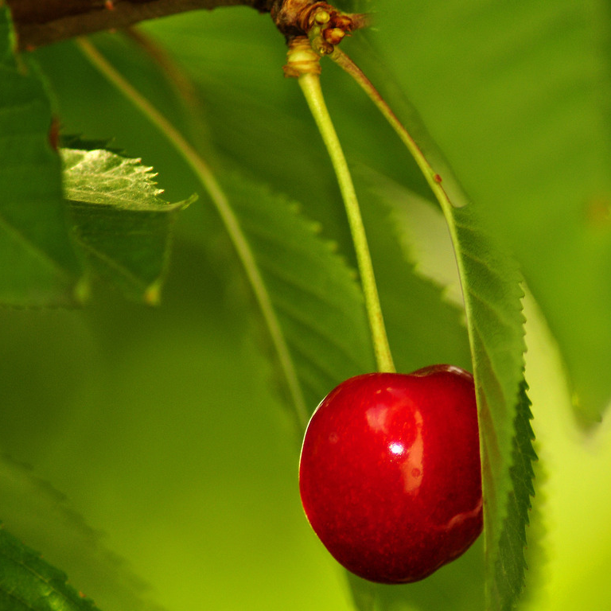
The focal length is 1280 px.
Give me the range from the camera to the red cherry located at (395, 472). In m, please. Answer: Roughly 0.127 m.
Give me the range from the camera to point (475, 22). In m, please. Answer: Roughly 0.084 m.
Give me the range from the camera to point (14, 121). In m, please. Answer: Roughly 0.100 m.
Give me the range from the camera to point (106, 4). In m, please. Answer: Roughly 0.142 m.
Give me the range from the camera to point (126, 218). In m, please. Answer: Roughly 0.114 m.
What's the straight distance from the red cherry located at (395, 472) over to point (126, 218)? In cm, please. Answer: I get 3.6 cm.
